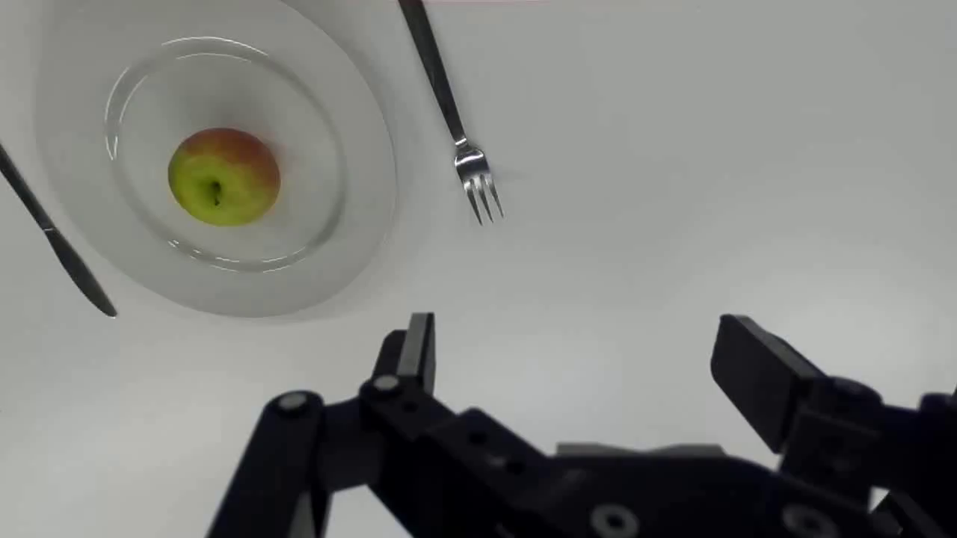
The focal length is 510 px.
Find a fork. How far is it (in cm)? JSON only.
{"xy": [473, 170], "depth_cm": 40.6}
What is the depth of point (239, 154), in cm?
33.6
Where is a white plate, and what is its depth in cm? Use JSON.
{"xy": [164, 69], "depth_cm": 36.2}
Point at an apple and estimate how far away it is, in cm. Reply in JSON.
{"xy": [224, 169], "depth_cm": 33.1}
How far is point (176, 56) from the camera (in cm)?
35.8
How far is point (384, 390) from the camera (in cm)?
11.0
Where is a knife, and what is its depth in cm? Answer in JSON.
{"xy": [71, 262], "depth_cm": 43.5}
